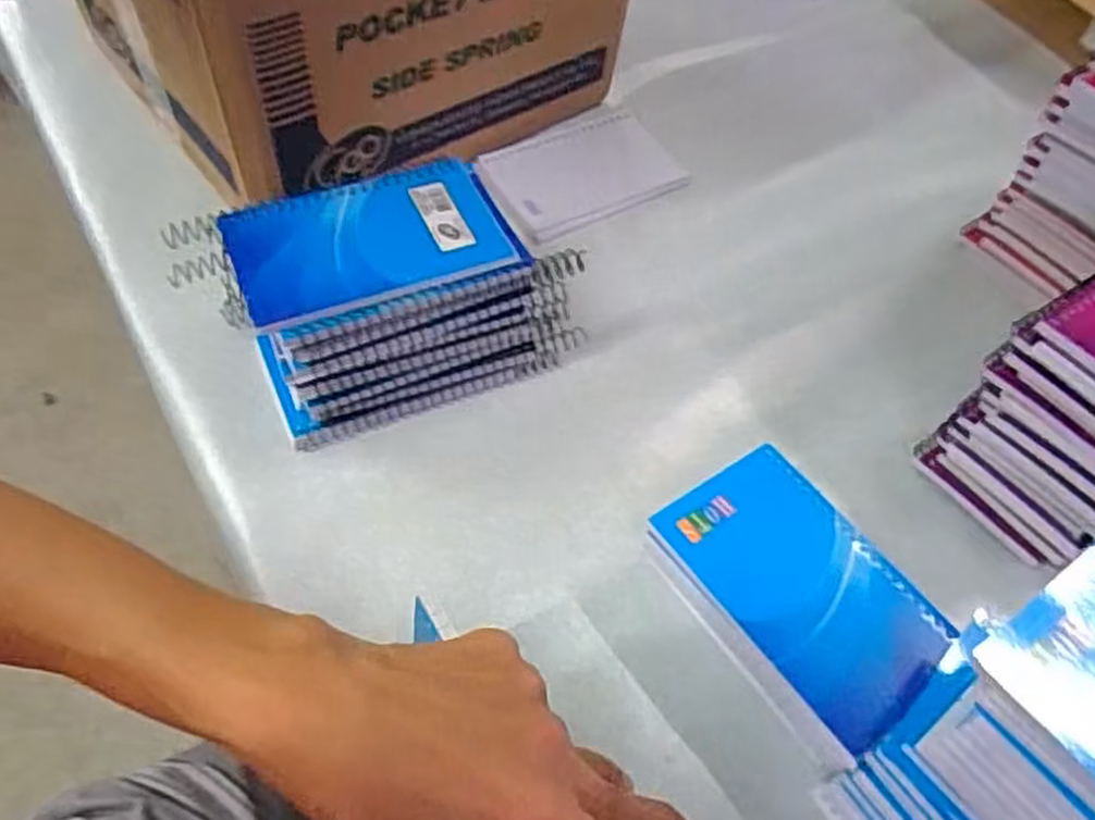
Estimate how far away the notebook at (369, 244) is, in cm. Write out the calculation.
Endpoints: (233, 276), (491, 207)
Real span: about 13.4 cm
Span in the image = sqrt((491 - 233)^2 + (276 - 207)^2) = 267 px
Focal length: about 850 px
Depth = focal length * real span / span in the image = 850 * 13.4 / 267 = 42.7 cm
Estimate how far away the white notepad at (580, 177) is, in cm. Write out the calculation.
Endpoints: (496, 207), (655, 139)
Real span: about 12.3 cm
Span in the image = sqrt((655 - 496)^2 + (207 - 139)^2) = 173 px
Depth = focal length * real span / span in the image = 850 * 12.3 / 173 = 60.4 cm
